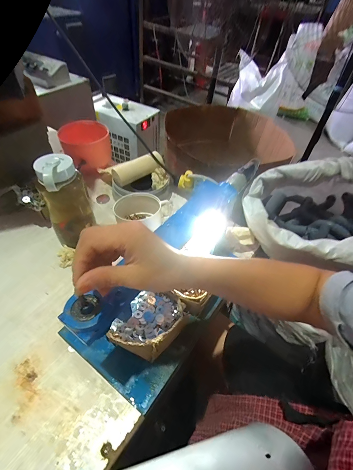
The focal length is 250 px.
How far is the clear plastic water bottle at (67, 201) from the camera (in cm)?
50.6
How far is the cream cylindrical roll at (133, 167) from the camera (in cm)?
68.1
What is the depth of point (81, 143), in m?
0.692
